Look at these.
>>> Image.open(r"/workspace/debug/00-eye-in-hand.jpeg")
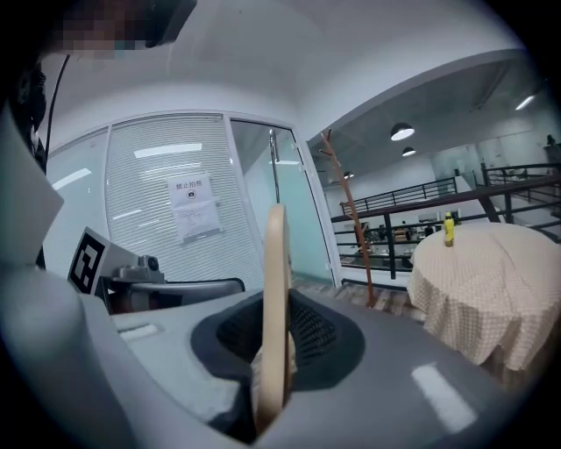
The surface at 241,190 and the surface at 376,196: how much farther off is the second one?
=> 17.1ft
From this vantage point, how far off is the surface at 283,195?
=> 7.3ft
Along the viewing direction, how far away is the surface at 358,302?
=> 4.4ft
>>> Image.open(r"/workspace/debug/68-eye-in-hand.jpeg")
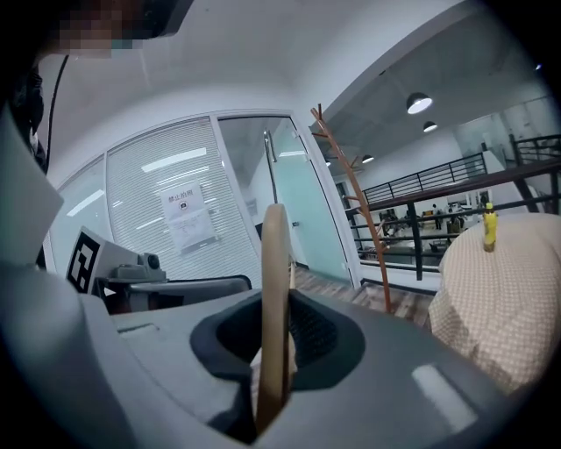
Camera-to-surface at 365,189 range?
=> 22.1ft
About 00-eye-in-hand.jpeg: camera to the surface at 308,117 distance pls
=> 5.4ft
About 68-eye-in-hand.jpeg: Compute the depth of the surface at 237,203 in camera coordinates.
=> 3.5ft
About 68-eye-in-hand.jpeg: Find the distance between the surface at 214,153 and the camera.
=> 3.4ft
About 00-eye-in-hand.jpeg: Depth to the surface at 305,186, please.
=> 5.9ft
